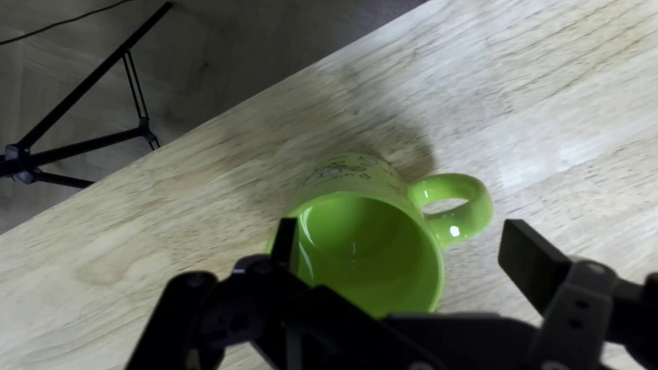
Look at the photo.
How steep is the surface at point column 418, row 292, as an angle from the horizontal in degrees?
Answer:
87 deg
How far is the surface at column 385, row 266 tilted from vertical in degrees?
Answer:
9 deg
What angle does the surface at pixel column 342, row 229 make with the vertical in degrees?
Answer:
78 deg
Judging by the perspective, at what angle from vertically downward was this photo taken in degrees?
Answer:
16 deg
